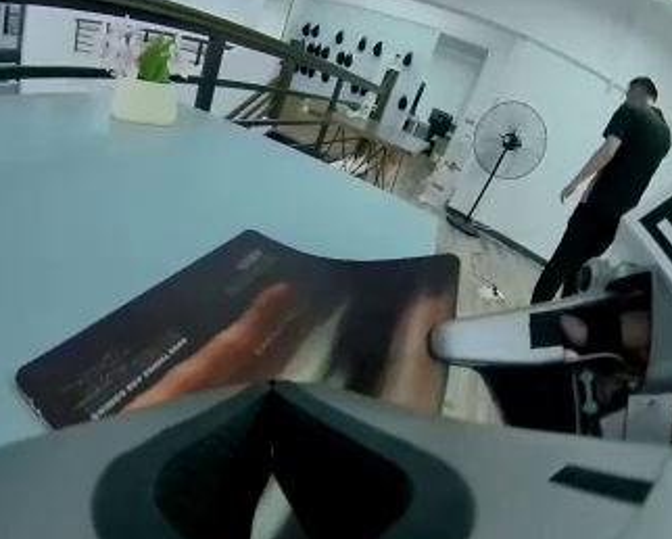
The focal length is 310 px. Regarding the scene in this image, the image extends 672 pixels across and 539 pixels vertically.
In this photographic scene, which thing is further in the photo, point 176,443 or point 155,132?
point 155,132

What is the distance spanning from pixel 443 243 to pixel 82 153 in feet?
9.283

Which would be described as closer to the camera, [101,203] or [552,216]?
[101,203]

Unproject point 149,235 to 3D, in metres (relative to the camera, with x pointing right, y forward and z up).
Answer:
(-0.154, 0.230, 0.026)

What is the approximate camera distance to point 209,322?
187mm

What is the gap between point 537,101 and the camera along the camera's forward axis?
2958 mm

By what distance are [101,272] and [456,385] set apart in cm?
157.1

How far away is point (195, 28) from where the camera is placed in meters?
0.754

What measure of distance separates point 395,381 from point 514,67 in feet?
13.113

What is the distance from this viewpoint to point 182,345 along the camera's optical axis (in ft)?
0.540

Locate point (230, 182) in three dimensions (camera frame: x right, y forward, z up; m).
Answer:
(-0.132, 0.372, 0.109)

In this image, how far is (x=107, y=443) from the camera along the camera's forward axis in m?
0.056

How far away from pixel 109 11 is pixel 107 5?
0.020 m

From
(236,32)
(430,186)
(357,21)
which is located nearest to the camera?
(236,32)

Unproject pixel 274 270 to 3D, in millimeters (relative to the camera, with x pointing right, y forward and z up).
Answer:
(-50, 258, -1)

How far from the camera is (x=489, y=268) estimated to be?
2.774 meters

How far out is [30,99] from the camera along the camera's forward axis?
14.05 inches

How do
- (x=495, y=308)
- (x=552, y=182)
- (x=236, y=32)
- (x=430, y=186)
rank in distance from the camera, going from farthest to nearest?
(x=430, y=186) → (x=552, y=182) → (x=495, y=308) → (x=236, y=32)

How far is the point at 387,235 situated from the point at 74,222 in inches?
14.26

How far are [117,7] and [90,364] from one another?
895 mm

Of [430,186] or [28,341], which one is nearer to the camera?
[28,341]

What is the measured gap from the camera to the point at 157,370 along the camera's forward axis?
14.5 cm

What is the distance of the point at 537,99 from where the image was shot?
2952 mm
